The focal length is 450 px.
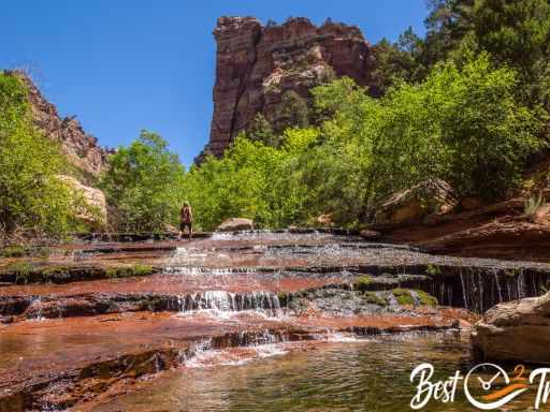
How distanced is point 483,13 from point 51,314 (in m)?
26.0

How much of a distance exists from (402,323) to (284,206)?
1050 inches

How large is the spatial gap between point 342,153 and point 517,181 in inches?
442

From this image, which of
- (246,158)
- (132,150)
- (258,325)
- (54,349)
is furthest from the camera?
(246,158)

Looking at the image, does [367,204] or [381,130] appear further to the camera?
[367,204]

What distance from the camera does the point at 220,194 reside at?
3935 cm

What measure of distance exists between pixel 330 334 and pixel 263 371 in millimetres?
2610

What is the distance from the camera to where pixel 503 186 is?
20095 mm

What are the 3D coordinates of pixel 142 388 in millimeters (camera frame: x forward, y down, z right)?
(6140, 2486, -1801)

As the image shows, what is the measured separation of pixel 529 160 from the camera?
21839mm

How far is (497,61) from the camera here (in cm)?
2329

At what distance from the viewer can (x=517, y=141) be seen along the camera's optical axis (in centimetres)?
1906

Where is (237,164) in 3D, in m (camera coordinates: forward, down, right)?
(47.39, -4.33, -3.88)

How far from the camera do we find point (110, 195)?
3918cm

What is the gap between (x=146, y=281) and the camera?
1231cm

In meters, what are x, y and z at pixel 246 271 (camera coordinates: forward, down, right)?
(13.11, 1.91, -0.82)

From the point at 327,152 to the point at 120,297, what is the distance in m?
22.4

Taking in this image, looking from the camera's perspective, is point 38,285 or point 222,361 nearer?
point 222,361

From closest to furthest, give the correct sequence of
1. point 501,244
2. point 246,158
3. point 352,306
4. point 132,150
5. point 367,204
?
point 352,306 → point 501,244 → point 367,204 → point 132,150 → point 246,158

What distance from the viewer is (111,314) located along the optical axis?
1013 centimetres

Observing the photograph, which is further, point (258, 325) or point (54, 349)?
point (258, 325)

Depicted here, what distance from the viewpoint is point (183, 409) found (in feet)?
17.3

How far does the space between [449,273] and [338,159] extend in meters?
16.6
